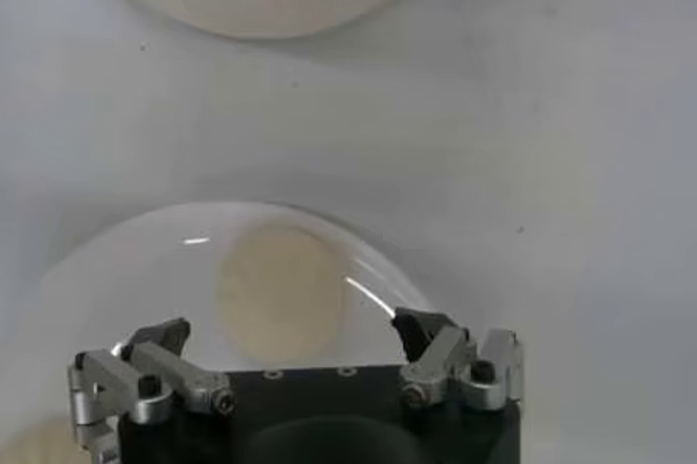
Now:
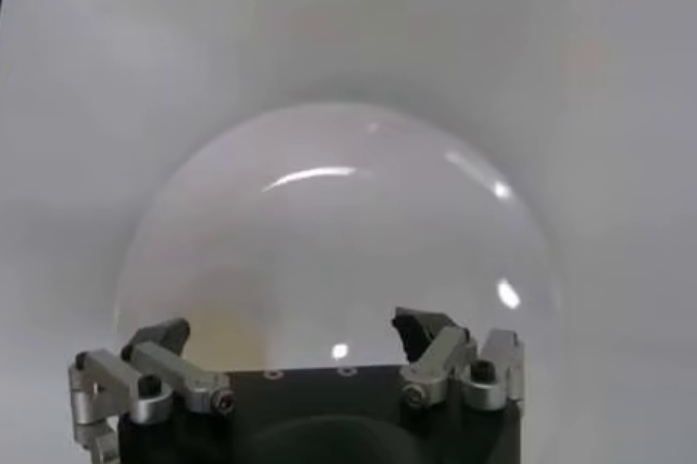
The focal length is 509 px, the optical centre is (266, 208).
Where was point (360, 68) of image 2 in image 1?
[295, 158]
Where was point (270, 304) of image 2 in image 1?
hidden
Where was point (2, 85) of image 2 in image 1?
out of view
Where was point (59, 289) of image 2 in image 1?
out of view
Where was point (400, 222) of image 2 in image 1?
[313, 339]
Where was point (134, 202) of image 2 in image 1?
[19, 278]
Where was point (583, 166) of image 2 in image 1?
[537, 298]
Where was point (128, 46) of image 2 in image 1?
[43, 106]
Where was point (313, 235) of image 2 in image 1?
[211, 342]
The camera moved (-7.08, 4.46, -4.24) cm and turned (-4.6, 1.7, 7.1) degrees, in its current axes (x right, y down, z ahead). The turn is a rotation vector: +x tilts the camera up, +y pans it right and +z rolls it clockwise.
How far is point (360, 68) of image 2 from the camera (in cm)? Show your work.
In image 1: (295, 158)
Lens distortion: small
Corrected for the turn = (295, 158) rotated by (4.6, -1.7, -7.1) degrees = (271, 114)
Parallax in x = 271 - 360 = -89 px
Pixels from centre = 271 - 266 = 5 px
Depth = (focal length * move right - pixels from centre * move ahead) / parallax = (509 * (-7.08) - 5 * (-4.24)) / (-89) = (-3603.72 - (-21.2)) / (-89) = -3582.52 / (-89) = 40.3 cm
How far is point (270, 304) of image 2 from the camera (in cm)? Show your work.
In image 1: hidden, so can't triangulate
Depth ≈ 37.1 cm
